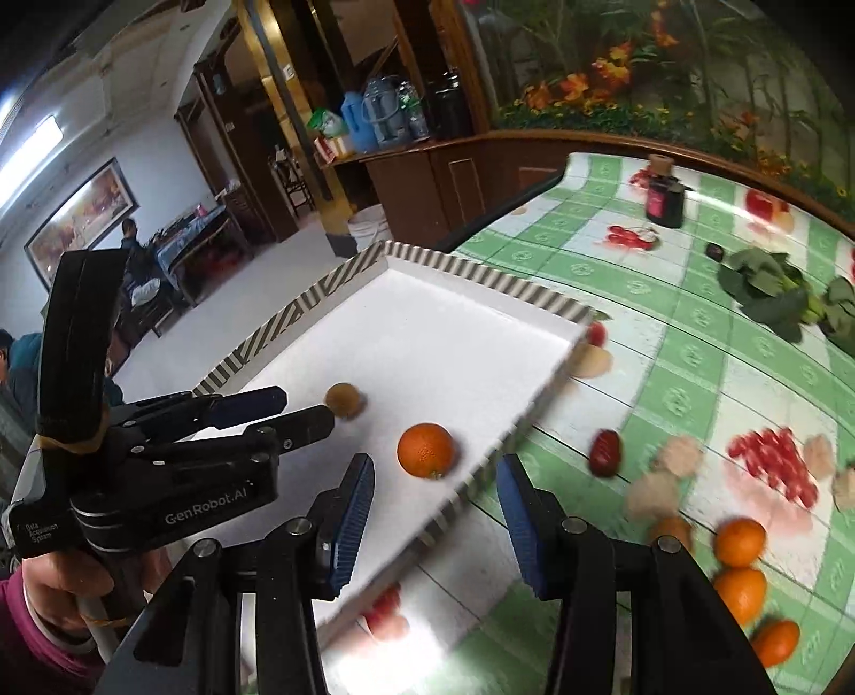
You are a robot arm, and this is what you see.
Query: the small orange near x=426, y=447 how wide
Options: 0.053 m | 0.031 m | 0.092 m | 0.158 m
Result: 0.031 m
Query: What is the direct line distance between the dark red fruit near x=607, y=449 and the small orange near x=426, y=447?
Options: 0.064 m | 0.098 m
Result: 0.098 m
